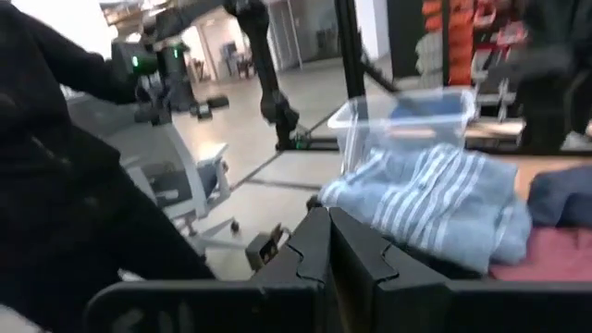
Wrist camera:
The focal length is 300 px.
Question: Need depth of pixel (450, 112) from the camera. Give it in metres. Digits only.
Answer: 0.63

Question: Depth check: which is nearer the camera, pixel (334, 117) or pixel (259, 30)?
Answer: pixel (334, 117)

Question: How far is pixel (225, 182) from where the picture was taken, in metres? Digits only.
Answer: 1.58

